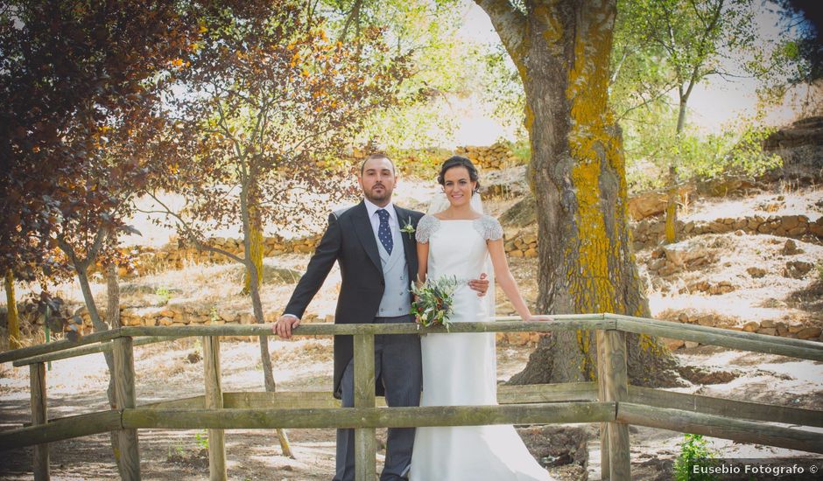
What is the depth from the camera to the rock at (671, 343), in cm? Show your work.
Opposite edges: (660, 341), (685, 345)
True span across the line of sight ~ 37.8 cm
Span in the image = sqrt((685 - 660)**2 + (345 - 341)**2) = 25 px
Focal length ~ 660 px
Distance = focal length * true span / span in the image = 660 * 37.8 / 25 = 997.9 cm
